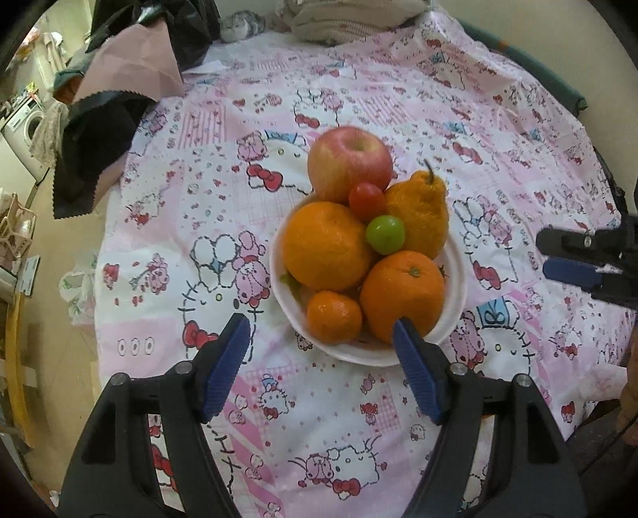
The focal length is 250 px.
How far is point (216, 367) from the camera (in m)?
0.08
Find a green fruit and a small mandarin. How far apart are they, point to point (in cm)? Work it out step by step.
Green fruit: at (385, 234), depth ≈ 17.8 cm
Small mandarin: at (334, 317), depth ≈ 17.6 cm
Offset in the image plane ≈ 7.2 cm
Depth offset = 17.8 - 17.6 = 0.2 cm
Distance = sqrt(offset in the image plane^2 + depth offset^2) = sqrt(7.2^2 + 0.2^2) = 7.2 cm
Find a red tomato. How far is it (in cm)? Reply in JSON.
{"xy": [367, 199], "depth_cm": 18.4}
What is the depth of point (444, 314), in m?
0.21
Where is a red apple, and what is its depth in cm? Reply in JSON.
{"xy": [349, 161], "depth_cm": 19.3}
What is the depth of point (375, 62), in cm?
52.0
